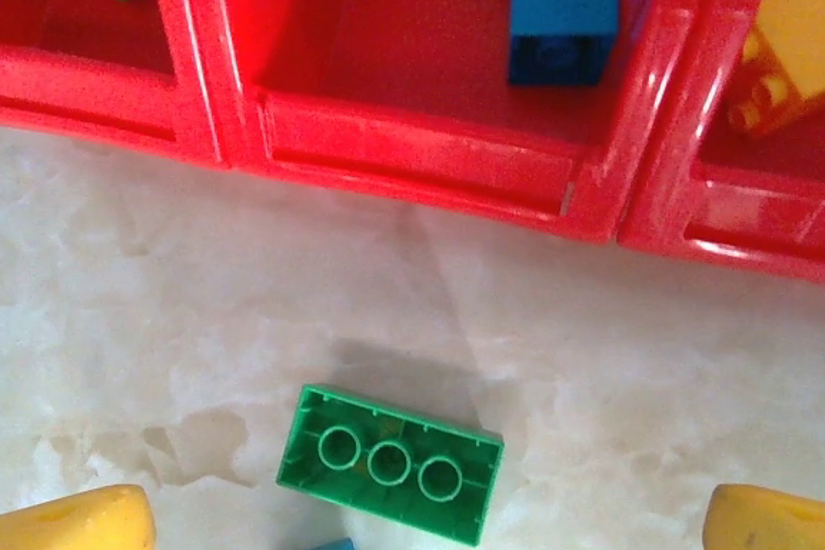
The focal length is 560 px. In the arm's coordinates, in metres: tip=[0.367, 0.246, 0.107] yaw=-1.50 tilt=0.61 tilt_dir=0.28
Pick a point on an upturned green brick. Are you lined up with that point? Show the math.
Upturned green brick: pixel (391, 463)
Where the gripper would land if lowered vertically: (467, 453)
Error right in the image ≈ -0.023 m
Error up in the image ≈ -0.003 m
Image right, in the arm's axes = (cos(yaw), sin(yaw)) = (cos(-1.50), sin(-1.50)) = (0.071, -0.997)
Image up, in the arm's axes = (-sin(yaw), cos(yaw)) = (0.997, 0.071)
Move = error right × image right + error up × image up = -0.023 × (0.071, -0.997) + (-0.003) × (0.997, 0.071) = (-0.005, 0.023) m
New position = tip + move = (0.367, 0.246) + (-0.005, 0.023) = (0.362, 0.269) m
Distance to move = √((-0.005)² + 0.023²) = 0.024 m
Lined up (within 0.02 m)? 0.024 ≥ 0.02, so no
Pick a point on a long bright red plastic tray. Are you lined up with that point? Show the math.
Long bright red plastic tray: pixel (426, 146)
Where the gripper would land if lowered vertically: (467, 453)
Error right in the image ≈ -0.008 m
Error up in the image ≈ 0.089 m
Image right, in the arm's axes = (cos(yaw), sin(yaw)) = (cos(-1.50), sin(-1.50)) = (0.071, -0.997)
Image up, in the arm's axes = (-sin(yaw), cos(yaw)) = (0.997, 0.071)
Move = error right × image right + error up × image up = -0.008 × (0.071, -0.997) + 0.089 × (0.997, 0.071) = (0.088, 0.014) m
New position = tip + move = (0.367, 0.246) + (0.088, 0.014) = (0.455, 0.260) m
Distance to move = √(0.088² + 0.014²) = 0.089 m
Lined up (within 0.02 m)? 0.089 ≥ 0.02, so no
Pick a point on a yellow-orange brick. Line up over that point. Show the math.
Yellow-orange brick: pixel (812, 39)
Where the gripper would land if lowered vertically: (467, 453)
Error right in the image ≈ 0.101 m
Error up in the image ≈ 0.115 m
Image right, in the arm's axes = (cos(yaw), sin(yaw)) = (cos(-1.50), sin(-1.50)) = (0.071, -0.997)
Image up, in the arm's axes = (-sin(yaw), cos(yaw)) = (0.997, 0.071)
Move = error right × image right + error up × image up = 0.101 × (0.071, -0.997) + 0.115 × (0.997, 0.071) = (0.122, -0.093) m
New position = tip + move = (0.367, 0.246) + (0.122, -0.093) = (0.489, 0.153) m
Distance to move = √(0.122² + (-0.093)²) = 0.153 m
Lined up to begin with (within 0.02 m)? 0.153 ≥ 0.02, so no
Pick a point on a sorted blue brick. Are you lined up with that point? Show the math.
Sorted blue brick: pixel (562, 19)
Where the gripper would land if lowered vertically: (467, 453)
Error right in the image ≈ 0.033 m
Error up in the image ≈ 0.128 m
Image right, in the arm's axes = (cos(yaw), sin(yaw)) = (cos(-1.50), sin(-1.50)) = (0.071, -0.997)
Image up, in the arm's axes = (-sin(yaw), cos(yaw)) = (0.997, 0.071)
Move = error right × image right + error up × image up = 0.033 × (0.071, -0.997) + 0.128 × (0.997, 0.071) = (0.130, -0.024) m
New position = tip + move = (0.367, 0.246) + (0.130, -0.024) = (0.497, 0.222) m
Distance to move = √(0.130² + (-0.024)²) = 0.132 m
Lined up (within 0.02 m)? 0.132 ≥ 0.02, so no
